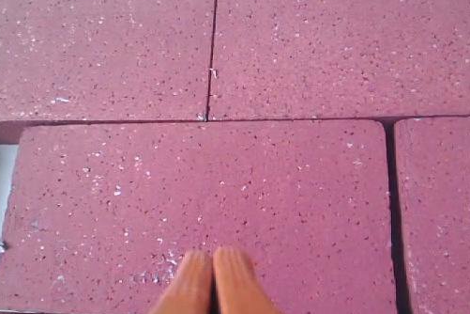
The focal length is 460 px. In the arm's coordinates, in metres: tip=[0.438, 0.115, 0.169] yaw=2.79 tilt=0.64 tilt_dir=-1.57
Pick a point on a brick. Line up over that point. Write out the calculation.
Brick: at (457, 162)
Going straight down, the gripper lands at: (275, 280)
Offset right in the picture ≈ 0.098 m
Offset up in the picture ≈ 0.064 m
Picture right, in the arm's axes = (cos(yaw), sin(yaw)) = (cos(2.79), sin(2.79)) = (-0.939, 0.344)
Picture up, in the arm's axes = (-sin(yaw), cos(yaw)) = (-0.344, -0.939)
Move = offset right × picture right + offset up × picture up = 0.098 × (-0.939, 0.344) + 0.064 × (-0.344, -0.939) = (-0.114, -0.026) m
Target = tip + move = (0.438, 0.115) + (-0.114, -0.026) = (0.324, 0.089) m
Length of the move = √((-0.114)² + (-0.026)²) = 0.117 m
Already lined up (within 0.02 m)? 0.117 ≥ 0.02, so no
